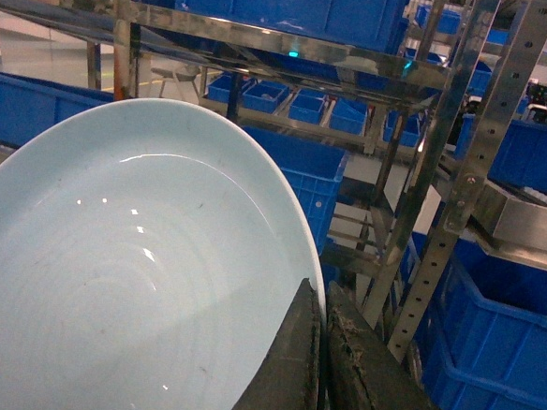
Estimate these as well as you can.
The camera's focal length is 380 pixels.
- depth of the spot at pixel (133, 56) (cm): 80.0
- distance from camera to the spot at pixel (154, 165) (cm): 15.1
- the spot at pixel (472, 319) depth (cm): 76.7
